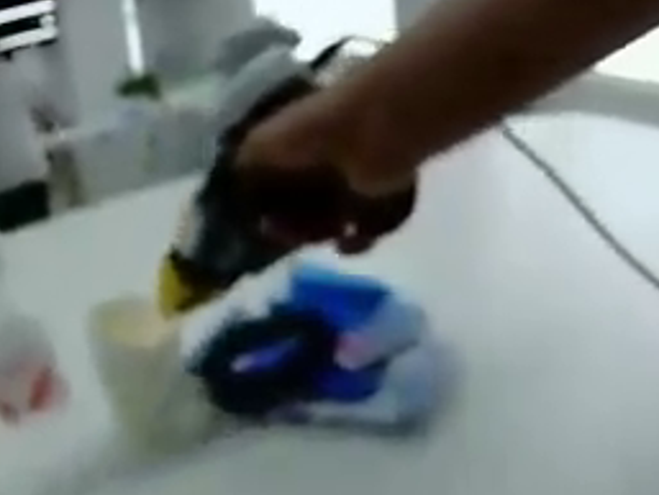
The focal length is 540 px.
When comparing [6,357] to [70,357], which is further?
[70,357]

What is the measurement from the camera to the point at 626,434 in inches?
12.71

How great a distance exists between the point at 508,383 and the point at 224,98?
28.8cm

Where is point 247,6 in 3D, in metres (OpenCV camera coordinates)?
(-0.729, -2.275, 4.694)

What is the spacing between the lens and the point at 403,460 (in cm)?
32.5

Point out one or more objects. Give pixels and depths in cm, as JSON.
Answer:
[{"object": "cup", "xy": [132, 357], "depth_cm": 33.4}, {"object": "packs", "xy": [337, 357], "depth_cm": 41.0}, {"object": "bottle", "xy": [8, 347], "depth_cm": 28.2}]

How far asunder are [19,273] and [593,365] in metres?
0.782

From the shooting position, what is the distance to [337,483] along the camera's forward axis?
0.310m

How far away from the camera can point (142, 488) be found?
0.314m

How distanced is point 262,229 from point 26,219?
8.908 feet

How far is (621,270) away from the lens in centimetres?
58.1

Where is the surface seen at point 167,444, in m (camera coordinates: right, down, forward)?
(-0.115, 0.136, 0.355)

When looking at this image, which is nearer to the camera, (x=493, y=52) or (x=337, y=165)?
(x=493, y=52)

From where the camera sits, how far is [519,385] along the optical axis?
1.276 ft

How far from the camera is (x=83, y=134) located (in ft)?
9.699

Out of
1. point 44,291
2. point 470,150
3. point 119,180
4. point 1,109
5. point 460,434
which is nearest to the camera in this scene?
point 460,434

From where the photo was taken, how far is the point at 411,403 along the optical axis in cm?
36.0

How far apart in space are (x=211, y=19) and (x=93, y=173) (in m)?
2.840
